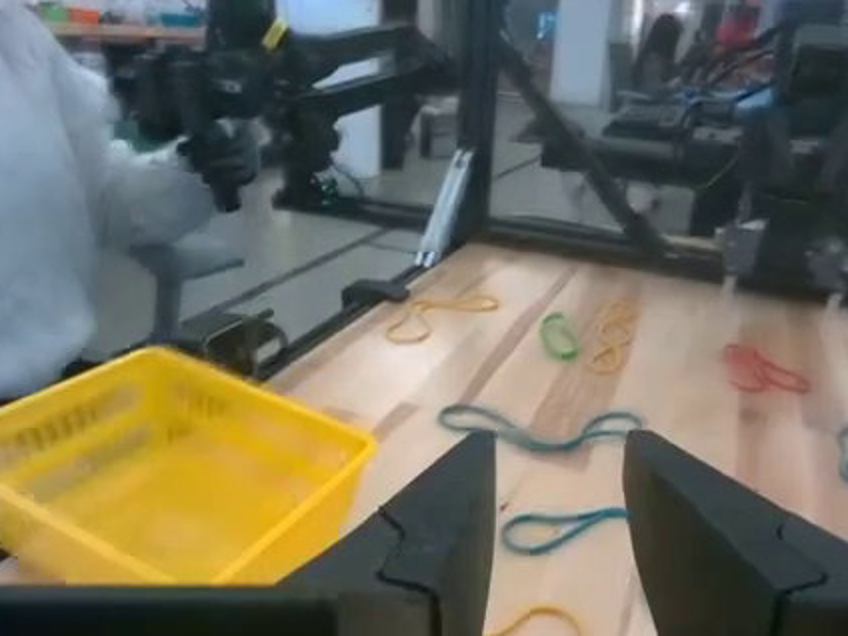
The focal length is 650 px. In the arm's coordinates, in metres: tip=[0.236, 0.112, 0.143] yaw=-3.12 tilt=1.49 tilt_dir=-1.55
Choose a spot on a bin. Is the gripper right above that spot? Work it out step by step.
Bin: pixel (161, 461)
Where the gripper would land: below the image
Offset right in the image: about -0.173 m
Offset up in the image: about 0.186 m
Image right, in the arm's axes = (cos(yaw), sin(yaw)) = (cos(-3.12), sin(-3.12)) = (-1.000, -0.022)
Image up, in the arm's axes = (-sin(yaw), cos(yaw)) = (0.022, -1.000)
Move = offset right * image right + offset up * image up = -0.173 * (-1.000, -0.022) + 0.186 * (0.022, -1.000) = (0.177, -0.182) m
New position = tip + move = (0.236, 0.112) + (0.177, -0.182) = (0.413, -0.070) m
Distance to move = sqrt(0.177^2 + (-0.182)^2) = 0.254 m
Lined up (within 0.02 m)? 0.254 >= 0.02, so no
